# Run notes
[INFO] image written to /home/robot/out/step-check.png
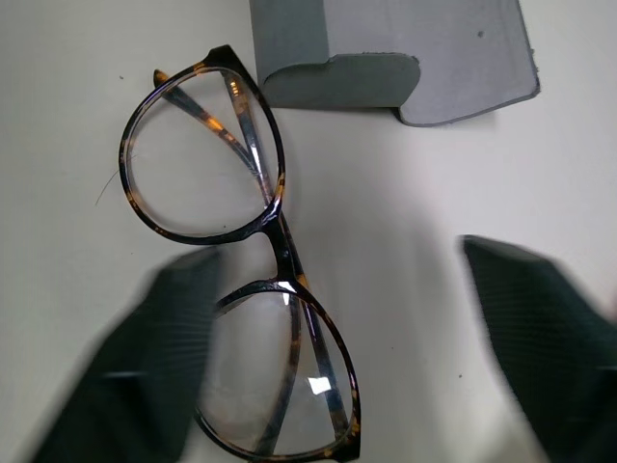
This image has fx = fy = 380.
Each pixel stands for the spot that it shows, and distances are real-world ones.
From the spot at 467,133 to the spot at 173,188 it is 12.9 cm.
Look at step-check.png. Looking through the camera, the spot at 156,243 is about 11.3 cm away.
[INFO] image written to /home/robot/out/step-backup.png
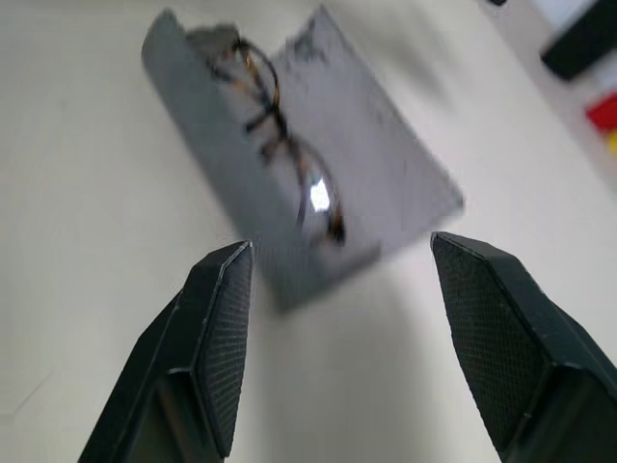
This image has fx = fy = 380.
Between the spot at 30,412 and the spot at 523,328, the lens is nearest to the spot at 523,328.
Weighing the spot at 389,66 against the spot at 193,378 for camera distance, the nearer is the spot at 193,378.
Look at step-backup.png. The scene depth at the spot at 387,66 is 31.2 cm.
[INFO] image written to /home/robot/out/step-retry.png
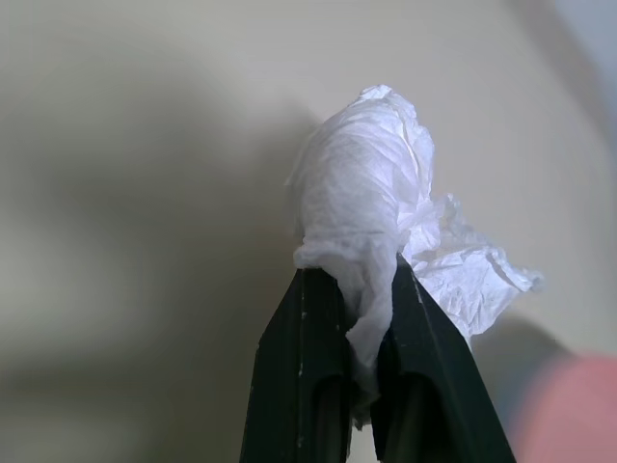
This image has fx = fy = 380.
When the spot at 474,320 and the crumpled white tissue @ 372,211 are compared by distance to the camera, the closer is the crumpled white tissue @ 372,211.
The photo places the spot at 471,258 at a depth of 11.5 cm.
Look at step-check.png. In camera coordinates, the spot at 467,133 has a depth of 17.0 cm.
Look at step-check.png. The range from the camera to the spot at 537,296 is 7.2 cm.
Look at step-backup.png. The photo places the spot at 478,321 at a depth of 7.5 cm.
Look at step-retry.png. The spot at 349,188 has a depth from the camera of 7.4 cm.
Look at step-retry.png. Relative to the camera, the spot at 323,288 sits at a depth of 6.6 cm.
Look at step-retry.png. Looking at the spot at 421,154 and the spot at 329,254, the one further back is the spot at 421,154.
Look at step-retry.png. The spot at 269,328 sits 6.3 cm from the camera.
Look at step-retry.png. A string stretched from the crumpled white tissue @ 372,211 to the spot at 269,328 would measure 2.8 cm.
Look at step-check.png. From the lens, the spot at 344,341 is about 12.9 cm away.
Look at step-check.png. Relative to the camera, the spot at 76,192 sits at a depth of 10.9 cm.
